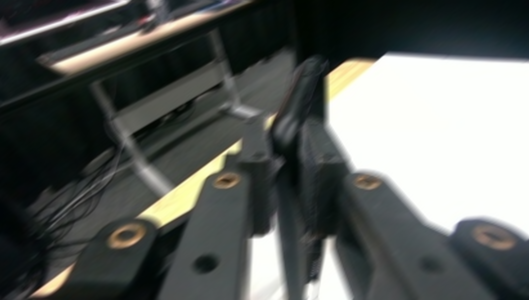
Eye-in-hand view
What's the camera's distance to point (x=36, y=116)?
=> around 1.53 m
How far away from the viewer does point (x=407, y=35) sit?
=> around 1.19 m
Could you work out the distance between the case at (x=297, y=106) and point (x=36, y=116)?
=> around 1.91 m
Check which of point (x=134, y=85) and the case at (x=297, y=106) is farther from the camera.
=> point (x=134, y=85)
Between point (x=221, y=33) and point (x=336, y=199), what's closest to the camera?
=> point (x=336, y=199)
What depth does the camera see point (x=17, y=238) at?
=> around 1.13 m
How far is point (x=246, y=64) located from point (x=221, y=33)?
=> around 0.36 m
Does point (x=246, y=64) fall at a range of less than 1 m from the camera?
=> nope
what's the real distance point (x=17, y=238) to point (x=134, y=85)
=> around 1.01 m
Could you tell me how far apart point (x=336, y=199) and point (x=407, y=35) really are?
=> around 1.35 m
